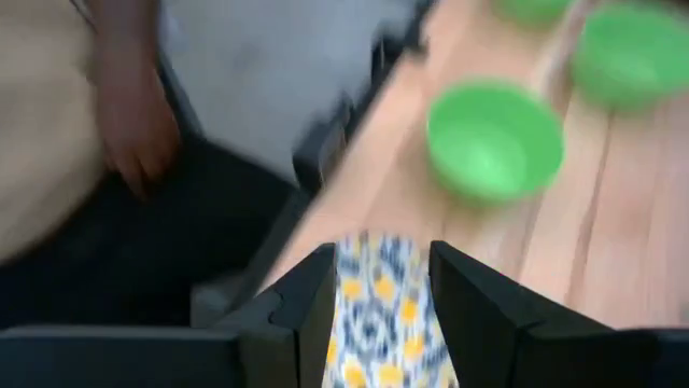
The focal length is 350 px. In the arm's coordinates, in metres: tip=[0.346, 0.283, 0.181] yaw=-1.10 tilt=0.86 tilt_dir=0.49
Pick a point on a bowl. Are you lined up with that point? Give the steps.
Bowl: pixel (493, 146)
Going straight down, the gripper lands at: (366, 333)
Gap right in the image ≈ 0.132 m
Gap up in the image ≈ 0.174 m
Image right, in the arm's axes = (cos(yaw), sin(yaw)) = (cos(-1.10), sin(-1.10)) = (0.454, -0.891)
Image up, in the arm's axes = (-sin(yaw), cos(yaw)) = (0.891, 0.454)
Move = gap right × image right + gap up × image up = 0.132 × (0.454, -0.891) + 0.174 × (0.891, 0.454) = (0.215, -0.039) m
New position = tip + move = (0.346, 0.283) + (0.215, -0.039) = (0.561, 0.244) m
Distance to move = √(0.215² + (-0.039)²) = 0.219 m
Lined up (within 0.02 m)? 0.219 ≥ 0.02, so no
